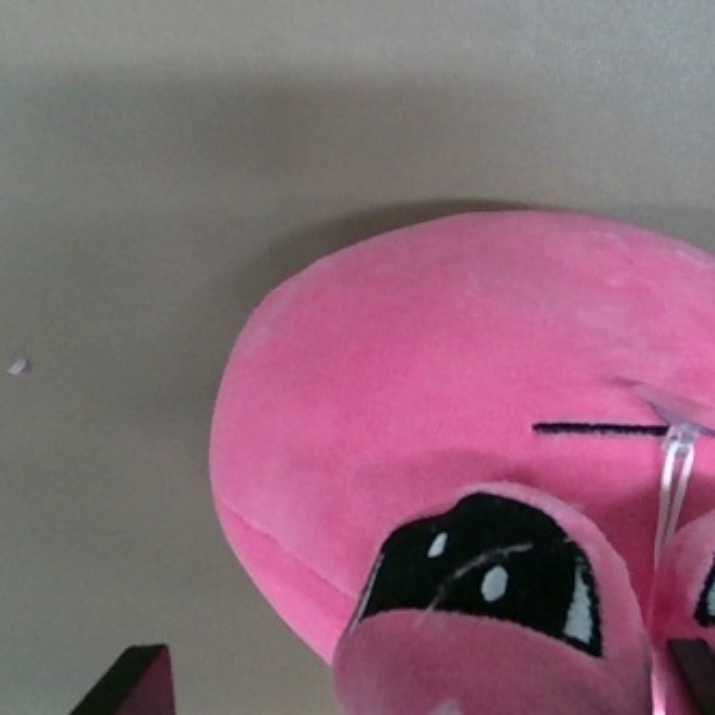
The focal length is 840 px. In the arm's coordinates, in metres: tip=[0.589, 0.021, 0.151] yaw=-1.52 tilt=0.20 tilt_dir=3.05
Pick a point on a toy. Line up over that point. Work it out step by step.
Toy: at (525, 448)
Going straight down, the gripper lands at: (454, 384)
Error right in the image ≈ 0.021 m
Error up in the image ≈ 0.035 m (measured in the arm's xy plane; from this camera angle, the point appears below the landing spot)
Image right, in the arm's axes = (cos(yaw), sin(yaw)) = (cos(-1.52), sin(-1.52)) = (0.051, -0.999)
Image up, in the arm's axes = (-sin(yaw), cos(yaw)) = (0.999, 0.051)
Move = error right · image right + error up · image up = 0.021 · (0.051, -0.999) + 0.035 · (0.999, 0.051) = (0.036, -0.019) m
Goal = tip + move = (0.589, 0.021) + (0.036, -0.019) = (0.625, 0.002) m
Distance to move = √(0.036² + (-0.019)²) = 0.041 m
Lined up to begin with (within 0.02 m)? 0.041 ≥ 0.02, so no
